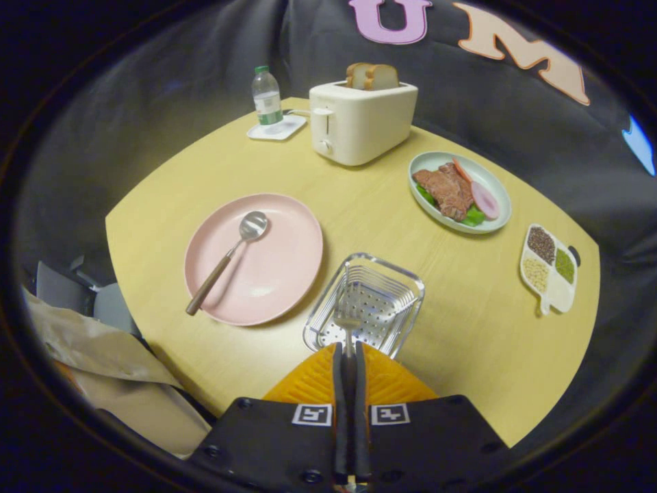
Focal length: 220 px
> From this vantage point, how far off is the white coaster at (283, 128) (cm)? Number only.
49
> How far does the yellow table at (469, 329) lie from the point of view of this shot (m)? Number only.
0.23
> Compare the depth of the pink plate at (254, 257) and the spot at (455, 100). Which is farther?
spot at (455, 100)
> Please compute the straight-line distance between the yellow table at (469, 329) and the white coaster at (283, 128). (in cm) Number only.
61
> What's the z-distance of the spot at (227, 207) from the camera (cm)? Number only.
32
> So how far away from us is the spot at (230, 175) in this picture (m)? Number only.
0.42
